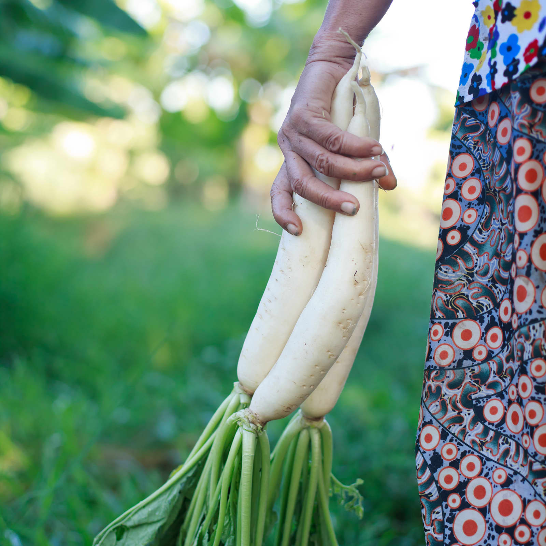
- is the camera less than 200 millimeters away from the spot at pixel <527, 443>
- No
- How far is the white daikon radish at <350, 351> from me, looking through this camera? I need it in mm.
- Around 545 millimeters
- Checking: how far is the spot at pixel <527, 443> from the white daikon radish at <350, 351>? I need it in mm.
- Around 166 millimeters
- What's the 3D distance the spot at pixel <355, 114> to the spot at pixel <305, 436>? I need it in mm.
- Around 266 millimeters
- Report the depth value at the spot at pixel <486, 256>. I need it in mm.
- Around 455 millimeters
